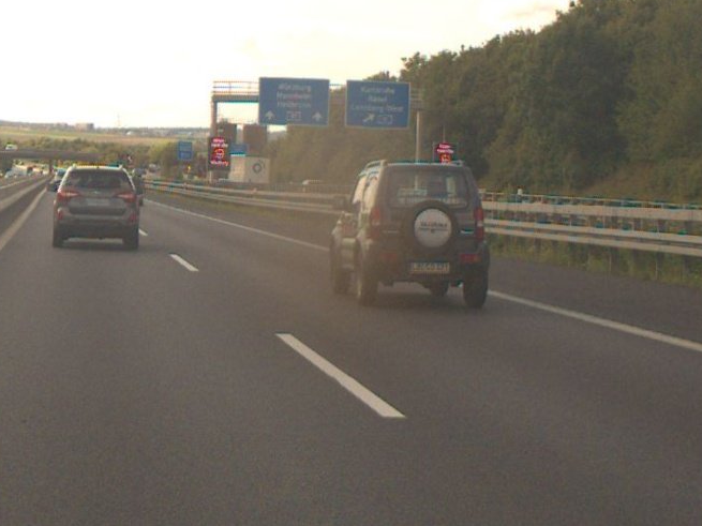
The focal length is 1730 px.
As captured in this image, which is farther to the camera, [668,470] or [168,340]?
[168,340]

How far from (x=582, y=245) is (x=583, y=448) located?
26733mm

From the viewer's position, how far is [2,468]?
30.4 feet

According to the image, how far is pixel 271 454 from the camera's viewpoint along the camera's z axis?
976 centimetres

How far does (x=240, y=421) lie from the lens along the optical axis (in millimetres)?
11108

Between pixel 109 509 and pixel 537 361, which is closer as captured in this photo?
pixel 109 509

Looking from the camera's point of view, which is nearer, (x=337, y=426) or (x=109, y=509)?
(x=109, y=509)

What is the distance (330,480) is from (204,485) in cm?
64

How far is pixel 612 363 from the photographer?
15.3 meters

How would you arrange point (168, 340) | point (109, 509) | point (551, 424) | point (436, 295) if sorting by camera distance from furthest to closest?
1. point (436, 295)
2. point (168, 340)
3. point (551, 424)
4. point (109, 509)

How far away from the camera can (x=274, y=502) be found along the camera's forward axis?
8.35 metres

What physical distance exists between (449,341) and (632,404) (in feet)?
16.0

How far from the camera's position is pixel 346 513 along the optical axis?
26.5ft

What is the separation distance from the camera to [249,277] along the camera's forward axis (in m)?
27.3

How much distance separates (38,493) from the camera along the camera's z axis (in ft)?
27.5

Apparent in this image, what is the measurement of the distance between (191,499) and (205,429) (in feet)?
7.70

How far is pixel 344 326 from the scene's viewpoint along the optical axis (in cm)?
1858

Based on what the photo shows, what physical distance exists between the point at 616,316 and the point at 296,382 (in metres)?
8.20

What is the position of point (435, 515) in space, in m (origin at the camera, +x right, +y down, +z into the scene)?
(0.38, 1.10, 8.11)

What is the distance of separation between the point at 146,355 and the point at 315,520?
7.27 metres

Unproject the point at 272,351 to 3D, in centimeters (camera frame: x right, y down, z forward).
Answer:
(-71, 77, 1565)

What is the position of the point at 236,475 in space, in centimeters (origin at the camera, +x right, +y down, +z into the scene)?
(-60, 105, 909)

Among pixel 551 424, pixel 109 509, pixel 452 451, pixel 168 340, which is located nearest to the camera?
pixel 109 509
